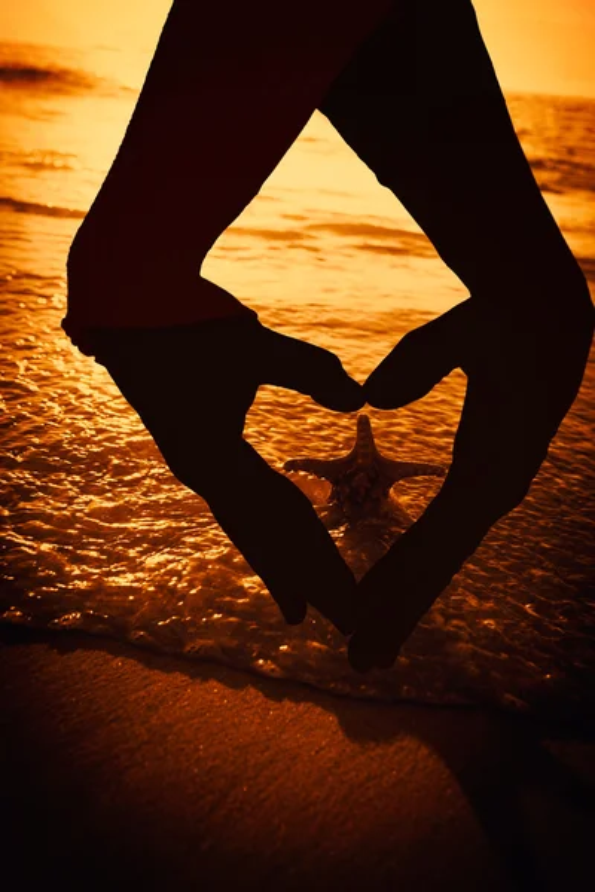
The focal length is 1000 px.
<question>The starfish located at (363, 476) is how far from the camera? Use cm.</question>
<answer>78.6 centimeters</answer>
